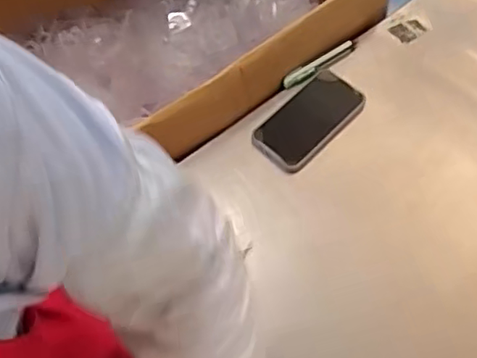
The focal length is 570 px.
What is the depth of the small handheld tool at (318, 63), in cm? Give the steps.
Edge pixels: (281, 86), (353, 46)
Actual span across the line of sight ≈ 11.2 cm
Apparent span = √((353 - 281)² + (86 - 46)²) = 82 px
Depth = focal length × actual span / apparent span = 570 × 11.2 / 82 = 77.9 cm
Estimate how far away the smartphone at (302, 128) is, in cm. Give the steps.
Edge pixels: (268, 158), (347, 83)
Actual span across the line of sight ≈ 14.1 cm
Apparent span = √((347 - 268)² + (158 - 83)²) = 109 px
Depth = focal length × actual span / apparent span = 570 × 14.1 / 109 = 73.7 cm
